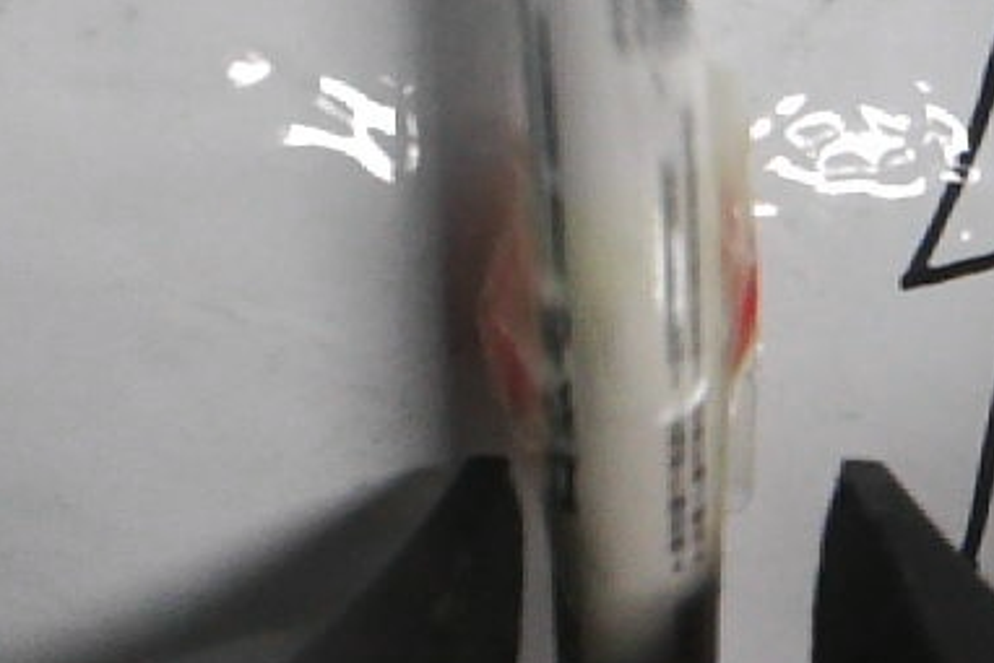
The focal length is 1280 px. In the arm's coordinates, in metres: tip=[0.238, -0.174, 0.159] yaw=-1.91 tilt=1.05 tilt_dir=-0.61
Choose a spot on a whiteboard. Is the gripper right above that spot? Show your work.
Whiteboard: at (186, 107)
Where the gripper would land: (675, 552)
Error right in the picture ≈ -0.050 m
Error up in the picture ≈ 0.029 m
Picture right, in the arm's axes = (cos(yaw), sin(yaw)) = (cos(-1.91), sin(-1.91)) = (-0.333, -0.943)
Picture up, in the arm's axes = (-sin(yaw), cos(yaw)) = (0.943, -0.333)
Move = error right · picture right + error up · picture up = -0.050 · (-0.333, -0.943) + 0.029 · (0.943, -0.333) = (0.044, 0.037) m
New position = tip + move = (0.238, -0.174) + (0.044, 0.037) = (0.282, -0.137) m
Length of the move = √(0.044² + 0.037²) = 0.057 m
Lined up (within 0.02 m)? 0.057 ≥ 0.02, so no
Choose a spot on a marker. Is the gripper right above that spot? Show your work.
Marker: at (631, 188)
Where the gripper would land: (675, 552)
Error right in the picture ≈ -0.017 m
Error up in the picture ≈ 0.019 m
Picture right, in the arm's axes = (cos(yaw), sin(yaw)) = (cos(-1.91), sin(-1.91)) = (-0.333, -0.943)
Picture up, in the arm's axes = (-sin(yaw), cos(yaw)) = (0.943, -0.333)
Move = error right · picture right + error up · picture up = -0.017 · (-0.333, -0.943) + 0.019 · (0.943, -0.333) = (0.024, 0.010) m
New position = tip + move = (0.238, -0.174) + (0.024, 0.010) = (0.262, -0.164) m
Length of the move = √(0.024² + 0.010²) = 0.026 m
Lined up (within 0.02 m)? 0.026 ≥ 0.02, so no
